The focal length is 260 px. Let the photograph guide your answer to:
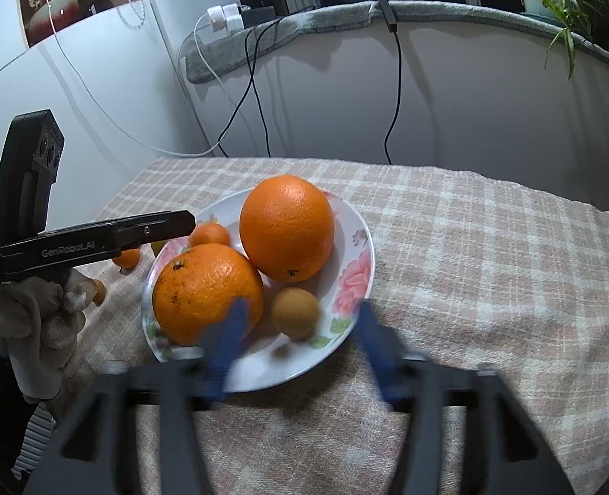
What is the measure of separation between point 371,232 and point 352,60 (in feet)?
0.971

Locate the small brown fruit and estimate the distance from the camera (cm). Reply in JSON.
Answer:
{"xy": [296, 313], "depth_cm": 13.5}

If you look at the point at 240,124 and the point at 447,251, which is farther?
the point at 240,124

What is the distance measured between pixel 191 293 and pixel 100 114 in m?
0.498

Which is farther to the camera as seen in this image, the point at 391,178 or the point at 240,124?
the point at 240,124

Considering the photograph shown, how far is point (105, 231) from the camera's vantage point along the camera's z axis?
4.27 inches

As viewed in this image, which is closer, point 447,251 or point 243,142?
point 447,251

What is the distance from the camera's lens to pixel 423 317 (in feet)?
0.503

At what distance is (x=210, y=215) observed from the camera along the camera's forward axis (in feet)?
0.772

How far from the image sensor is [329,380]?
0.462 feet

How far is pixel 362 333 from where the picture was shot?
0.309ft

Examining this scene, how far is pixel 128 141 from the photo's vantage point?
0.429m

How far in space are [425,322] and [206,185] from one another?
312mm

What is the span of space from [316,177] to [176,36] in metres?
0.540

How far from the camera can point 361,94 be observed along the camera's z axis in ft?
1.199

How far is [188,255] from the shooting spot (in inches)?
5.93

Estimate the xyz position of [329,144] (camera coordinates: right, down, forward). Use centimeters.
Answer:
(4.9, -19.5, 47.2)

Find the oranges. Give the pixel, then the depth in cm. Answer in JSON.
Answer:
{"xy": [287, 228], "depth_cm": 15.0}

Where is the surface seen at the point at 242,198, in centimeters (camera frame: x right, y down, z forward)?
(-5.9, -4.6, 24.0)
